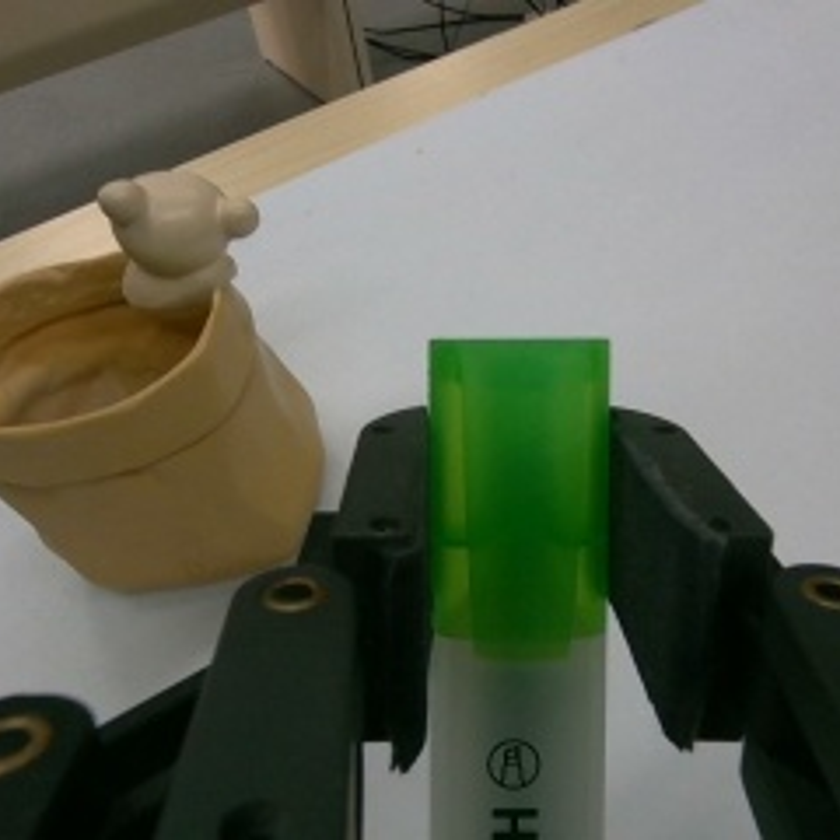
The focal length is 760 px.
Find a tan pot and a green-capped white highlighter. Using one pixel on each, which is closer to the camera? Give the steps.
Tan pot: pixel (127, 418), depth: about 16.3 cm
Green-capped white highlighter: pixel (519, 393), depth: about 9.1 cm
Comparison: 9.1 < 16.3
Closer to the camera: green-capped white highlighter
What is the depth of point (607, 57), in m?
0.42
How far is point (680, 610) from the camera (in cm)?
7.5
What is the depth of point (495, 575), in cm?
9.1
